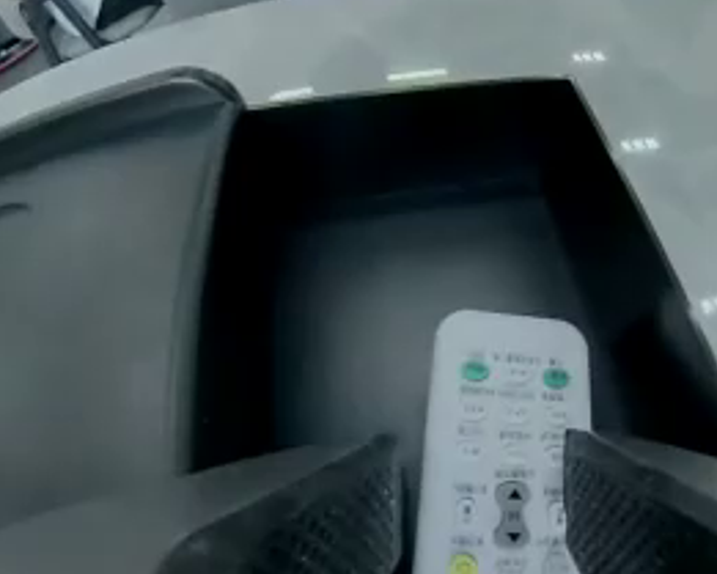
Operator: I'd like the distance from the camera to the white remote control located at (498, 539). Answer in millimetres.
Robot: 98 millimetres
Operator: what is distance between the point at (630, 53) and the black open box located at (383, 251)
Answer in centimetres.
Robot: 20.4 centimetres
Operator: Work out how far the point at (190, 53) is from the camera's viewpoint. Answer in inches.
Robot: 10.5 inches
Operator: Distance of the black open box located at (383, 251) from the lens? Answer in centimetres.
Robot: 16.5 centimetres
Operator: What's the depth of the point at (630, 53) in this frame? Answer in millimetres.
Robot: 194 millimetres
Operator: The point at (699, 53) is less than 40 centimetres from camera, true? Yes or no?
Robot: yes
